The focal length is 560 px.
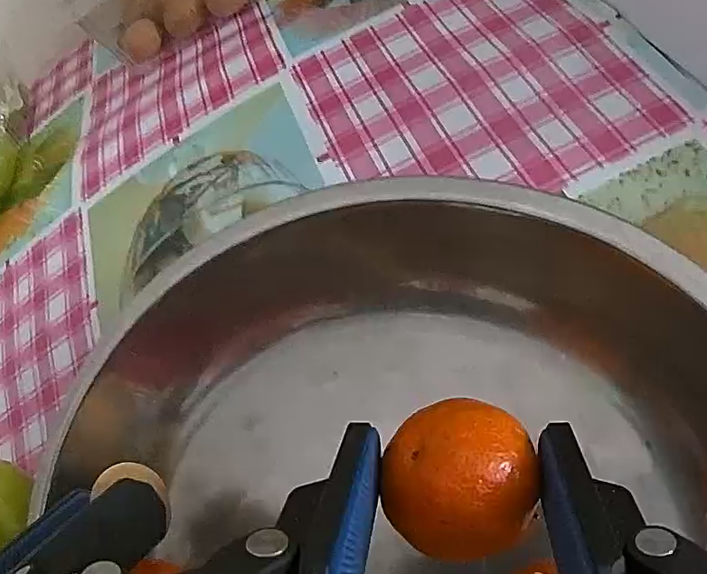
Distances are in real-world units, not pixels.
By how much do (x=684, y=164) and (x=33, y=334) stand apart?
28.3 cm

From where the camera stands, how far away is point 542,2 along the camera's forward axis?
0.691 ft

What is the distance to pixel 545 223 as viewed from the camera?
0.433ft

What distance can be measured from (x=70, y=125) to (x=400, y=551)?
0.313 metres

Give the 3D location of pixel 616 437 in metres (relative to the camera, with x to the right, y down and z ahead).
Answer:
(0.068, 0.040, 0.130)

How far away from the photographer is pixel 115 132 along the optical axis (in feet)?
0.892

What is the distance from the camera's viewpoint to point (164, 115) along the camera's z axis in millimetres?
260

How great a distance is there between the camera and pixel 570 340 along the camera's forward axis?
0.463 ft

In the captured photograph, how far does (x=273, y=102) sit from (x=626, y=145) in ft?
0.486

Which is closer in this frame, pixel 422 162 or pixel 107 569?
pixel 107 569

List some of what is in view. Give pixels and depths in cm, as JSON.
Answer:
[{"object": "tangerine", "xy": [461, 478], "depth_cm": 10.5}]

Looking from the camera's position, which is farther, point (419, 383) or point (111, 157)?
point (111, 157)

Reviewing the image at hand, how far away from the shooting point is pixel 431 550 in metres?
0.111

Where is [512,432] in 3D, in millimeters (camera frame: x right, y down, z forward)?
(33, 31, 109)

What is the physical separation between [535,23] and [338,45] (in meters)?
0.088

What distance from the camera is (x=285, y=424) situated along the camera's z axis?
16.9cm

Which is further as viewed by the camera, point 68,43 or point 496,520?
point 68,43

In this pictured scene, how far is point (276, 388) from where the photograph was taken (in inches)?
6.86
